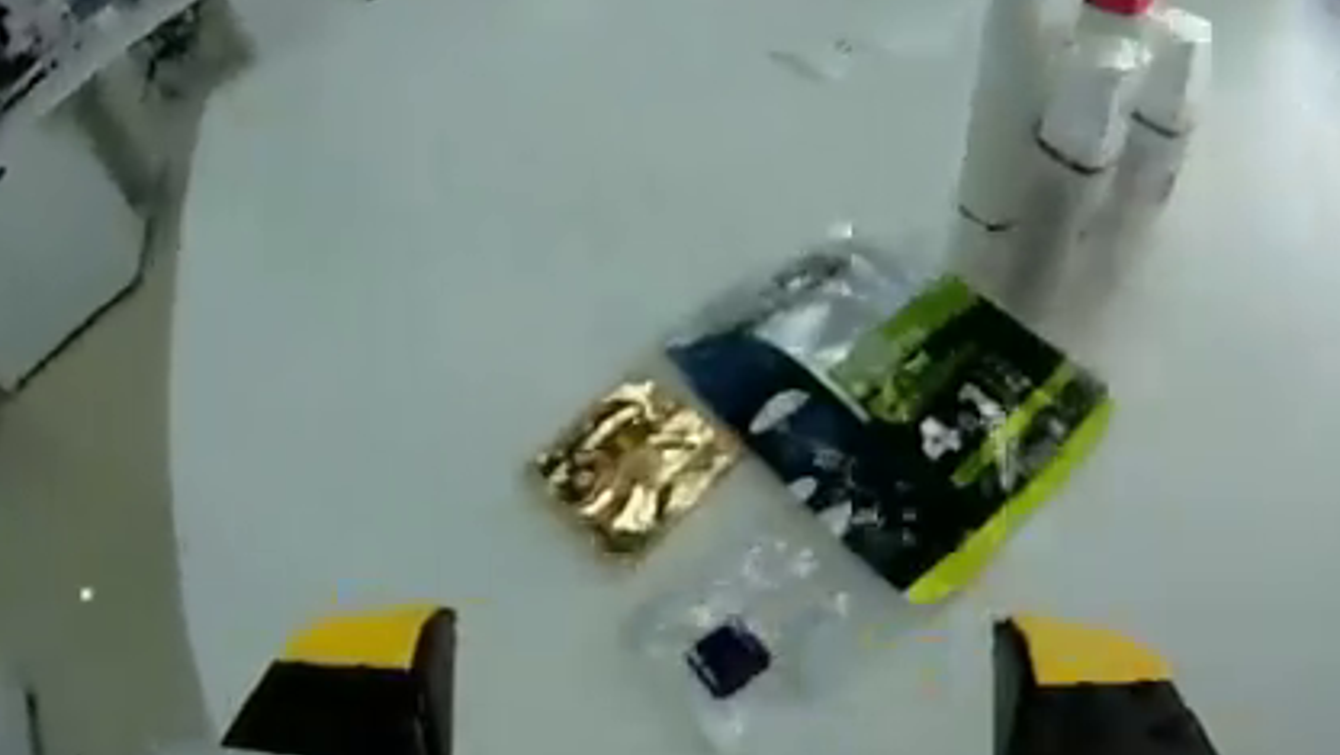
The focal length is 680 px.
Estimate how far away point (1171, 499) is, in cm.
20.8
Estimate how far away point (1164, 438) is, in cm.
22.5
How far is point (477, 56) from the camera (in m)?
0.517
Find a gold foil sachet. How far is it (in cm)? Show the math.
Pixel: (637, 461)
Endpoints: (579, 519), (692, 406)
Size in the image = √((692 - 579)² + (519 - 406)²) = 160 px
Real size ≈ 6.2 cm
Distance from the camera = focal length × real size / size in the image = 680 × 6.2 / 160 = 26.4 cm
